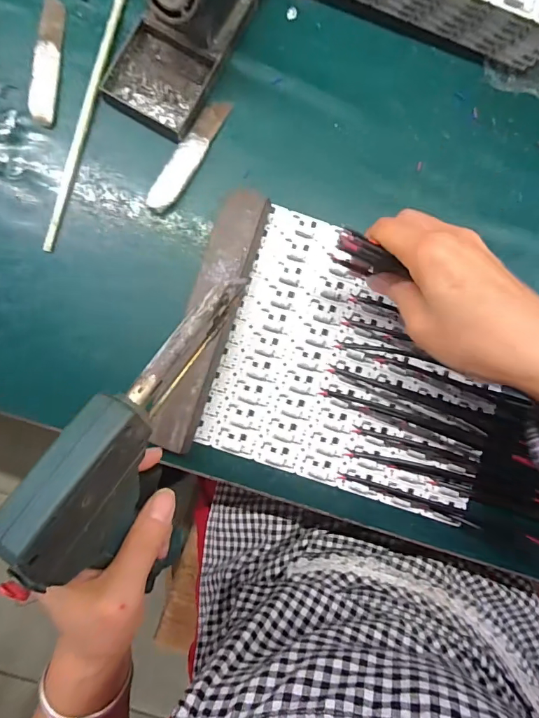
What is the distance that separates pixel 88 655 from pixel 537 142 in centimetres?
49.3

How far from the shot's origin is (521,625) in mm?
414

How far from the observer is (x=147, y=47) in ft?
1.094

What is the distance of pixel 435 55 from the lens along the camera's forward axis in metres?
0.349

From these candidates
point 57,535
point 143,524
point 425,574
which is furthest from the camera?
point 425,574

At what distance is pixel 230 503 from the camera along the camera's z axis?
1.535 feet

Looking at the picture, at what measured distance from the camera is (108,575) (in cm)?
22.7

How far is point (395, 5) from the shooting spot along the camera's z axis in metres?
0.342

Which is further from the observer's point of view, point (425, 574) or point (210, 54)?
point (425, 574)

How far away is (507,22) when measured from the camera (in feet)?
1.066

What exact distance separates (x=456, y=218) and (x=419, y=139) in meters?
0.071

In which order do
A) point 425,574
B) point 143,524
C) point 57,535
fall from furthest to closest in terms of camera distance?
point 425,574 → point 143,524 → point 57,535

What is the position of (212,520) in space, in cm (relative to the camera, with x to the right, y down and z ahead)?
(-6.4, 18.2, 47.8)

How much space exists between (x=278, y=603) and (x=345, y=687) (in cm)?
10.1

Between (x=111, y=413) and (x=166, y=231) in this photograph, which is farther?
(x=166, y=231)

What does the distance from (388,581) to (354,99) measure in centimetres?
41.8

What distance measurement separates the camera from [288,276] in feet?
1.113

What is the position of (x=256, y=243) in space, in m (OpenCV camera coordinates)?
(-0.010, -0.087, 0.319)

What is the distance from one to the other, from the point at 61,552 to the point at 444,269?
235mm

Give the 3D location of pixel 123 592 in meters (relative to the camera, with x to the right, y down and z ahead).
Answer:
(-0.077, 0.123, 0.223)

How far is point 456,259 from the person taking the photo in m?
0.226

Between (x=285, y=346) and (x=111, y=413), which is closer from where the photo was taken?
(x=111, y=413)

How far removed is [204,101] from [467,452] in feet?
1.147
